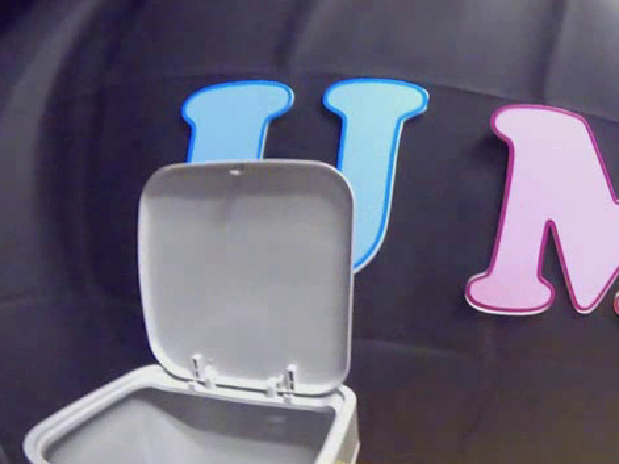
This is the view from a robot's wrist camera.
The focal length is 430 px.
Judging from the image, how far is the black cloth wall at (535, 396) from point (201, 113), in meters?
0.694
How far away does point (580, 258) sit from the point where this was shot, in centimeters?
46.2
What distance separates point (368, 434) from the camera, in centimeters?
59.1
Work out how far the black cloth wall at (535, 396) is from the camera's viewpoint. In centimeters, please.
49.6
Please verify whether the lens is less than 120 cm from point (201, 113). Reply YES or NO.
YES
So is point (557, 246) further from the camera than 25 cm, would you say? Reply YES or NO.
YES
